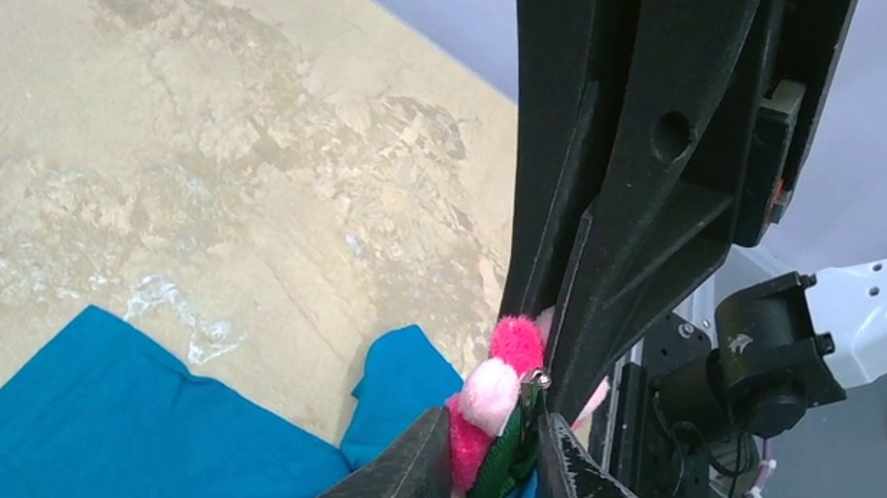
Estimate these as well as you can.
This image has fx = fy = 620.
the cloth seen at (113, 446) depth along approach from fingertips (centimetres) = 6.3
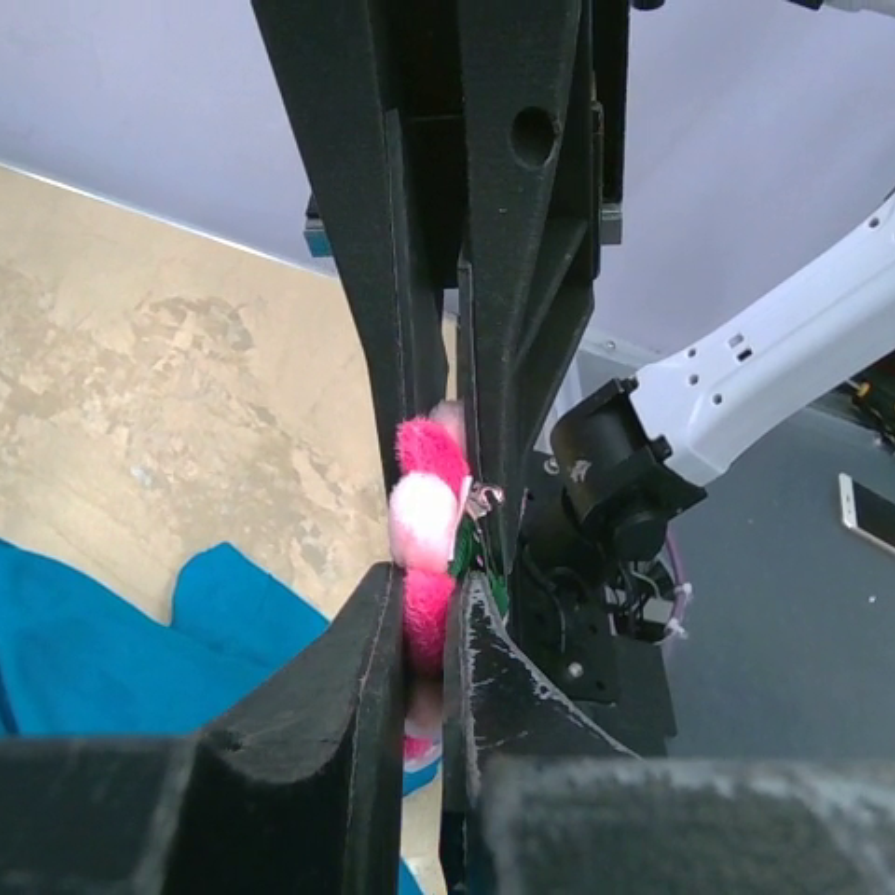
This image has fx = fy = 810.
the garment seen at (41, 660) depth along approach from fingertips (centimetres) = 6.9
